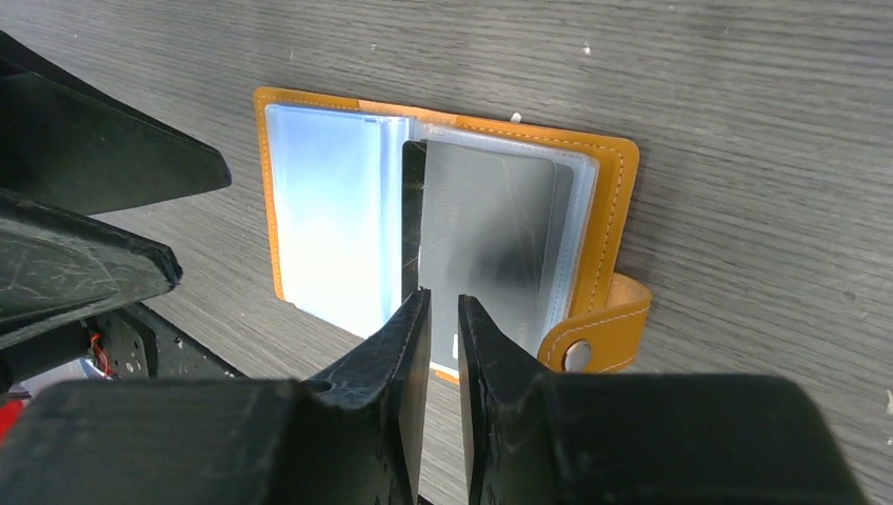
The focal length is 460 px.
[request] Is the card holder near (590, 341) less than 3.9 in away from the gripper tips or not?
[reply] Yes
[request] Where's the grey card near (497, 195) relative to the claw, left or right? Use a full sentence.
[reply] Aligning the TCP with the grey card near (497, 195) requires a shift to the right.
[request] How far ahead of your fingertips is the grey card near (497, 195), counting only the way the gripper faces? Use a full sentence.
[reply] In the gripper's forward direction, the gap from the tips to the grey card near (497, 195) measures 0.027 m.
